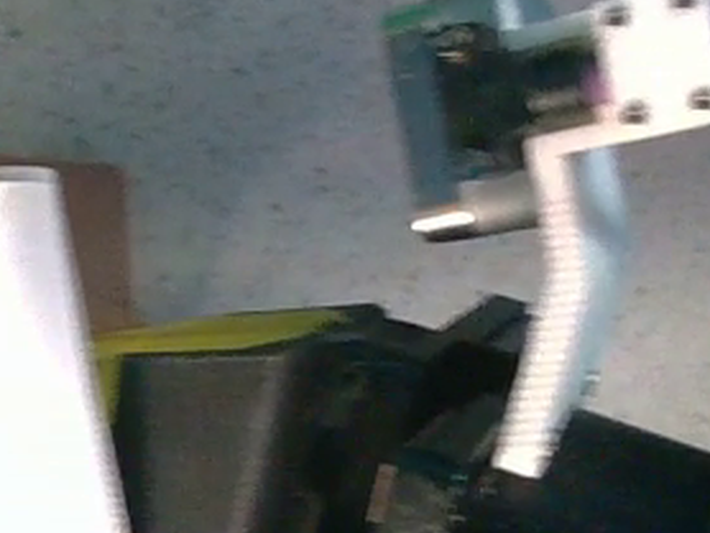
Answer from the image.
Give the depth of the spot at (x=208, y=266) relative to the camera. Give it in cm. 25.3 cm.
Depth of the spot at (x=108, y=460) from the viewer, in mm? 185 mm.
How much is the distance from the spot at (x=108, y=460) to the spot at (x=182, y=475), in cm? 1.7 cm.
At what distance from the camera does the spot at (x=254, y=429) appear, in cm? 17.0 cm.
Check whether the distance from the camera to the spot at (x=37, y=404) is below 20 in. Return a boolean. True
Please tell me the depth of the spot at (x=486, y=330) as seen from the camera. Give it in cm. 19.8 cm.
